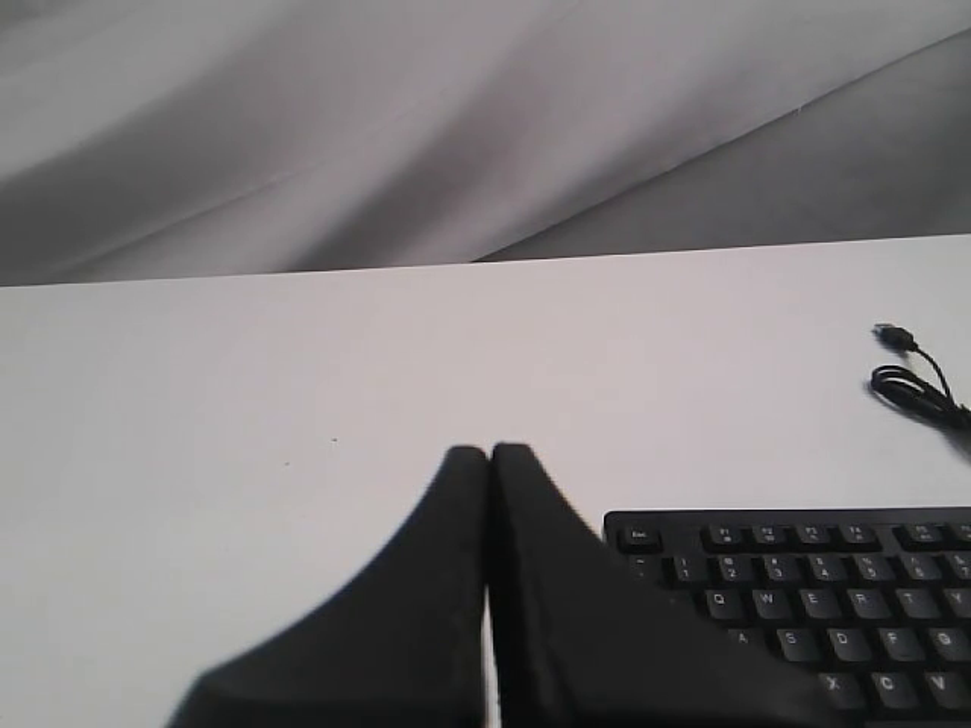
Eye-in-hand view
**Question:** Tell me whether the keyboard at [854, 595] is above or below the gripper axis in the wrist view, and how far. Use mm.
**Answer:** 147mm down in the wrist view.

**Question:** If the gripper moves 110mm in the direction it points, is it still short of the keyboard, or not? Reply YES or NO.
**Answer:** YES.

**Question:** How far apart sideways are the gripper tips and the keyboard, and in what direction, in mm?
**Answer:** It comes to 157mm right.

